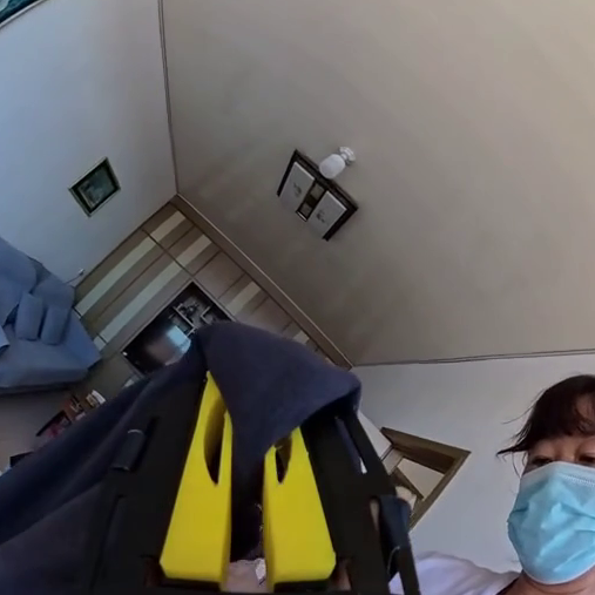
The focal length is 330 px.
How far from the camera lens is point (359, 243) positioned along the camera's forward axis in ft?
8.728

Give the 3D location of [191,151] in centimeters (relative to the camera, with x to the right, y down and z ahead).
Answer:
(-101.5, -154.1, 317.3)

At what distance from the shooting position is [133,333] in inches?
143.20

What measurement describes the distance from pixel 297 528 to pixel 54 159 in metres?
2.896

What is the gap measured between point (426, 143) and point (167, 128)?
8.223 ft

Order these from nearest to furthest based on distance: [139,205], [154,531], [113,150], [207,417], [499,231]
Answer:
[154,531]
[207,417]
[499,231]
[113,150]
[139,205]

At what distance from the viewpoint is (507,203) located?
1537 mm

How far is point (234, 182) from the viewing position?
3.177 meters

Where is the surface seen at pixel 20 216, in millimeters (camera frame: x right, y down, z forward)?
(-2135, -785, 2018)

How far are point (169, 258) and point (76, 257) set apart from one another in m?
1.178

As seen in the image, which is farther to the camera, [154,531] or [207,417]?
[207,417]

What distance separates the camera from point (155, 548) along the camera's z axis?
0.050 meters

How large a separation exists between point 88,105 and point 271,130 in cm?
136.9

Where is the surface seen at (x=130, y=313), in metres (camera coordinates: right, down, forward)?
(-2.018, 0.140, 3.678)

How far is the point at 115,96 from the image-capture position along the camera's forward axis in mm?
2114

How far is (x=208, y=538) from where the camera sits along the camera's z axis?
0.055 meters

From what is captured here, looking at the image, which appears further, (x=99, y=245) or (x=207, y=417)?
(x=99, y=245)

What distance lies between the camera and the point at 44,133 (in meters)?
1.745

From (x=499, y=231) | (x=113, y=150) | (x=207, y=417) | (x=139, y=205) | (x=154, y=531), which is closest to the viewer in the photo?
(x=154, y=531)

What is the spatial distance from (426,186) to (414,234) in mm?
399

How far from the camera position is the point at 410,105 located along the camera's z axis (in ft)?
5.112

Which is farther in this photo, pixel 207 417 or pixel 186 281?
pixel 186 281

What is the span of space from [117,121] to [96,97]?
0.378m
